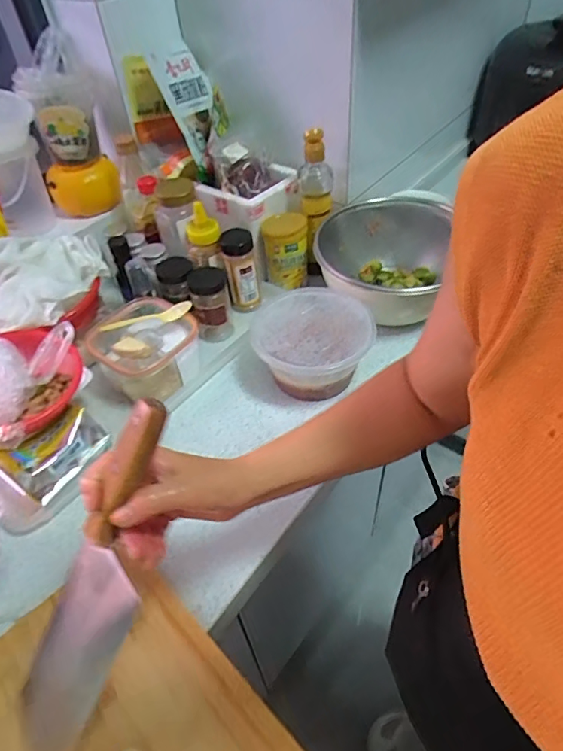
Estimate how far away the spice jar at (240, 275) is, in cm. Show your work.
Endpoints: (233, 228), (249, 311)
Physical size ≈ 14.2 cm
Apparent size = √((249 − 233)² + (311 − 228)²) = 85 px
Focal length ≈ 480 px
Distance = focal length × physical size / apparent size = 480 × 14.2 / 85 = 80.2 cm
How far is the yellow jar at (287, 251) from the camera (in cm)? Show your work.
Endpoints: (287, 212), (287, 290)
Physical size ≈ 13.7 cm
Apparent size = 290 − 212 = 78 px
Distance = focal length × physical size / apparent size = 480 × 13.7 / 78 = 84.3 cm
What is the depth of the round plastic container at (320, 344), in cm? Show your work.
Endpoints: (249, 337), (375, 337)
Physical size ≈ 18.4 cm
Apparent size = 375 − 249 = 126 px
Distance = focal length × physical size / apparent size = 480 × 18.4 / 126 = 70.1 cm
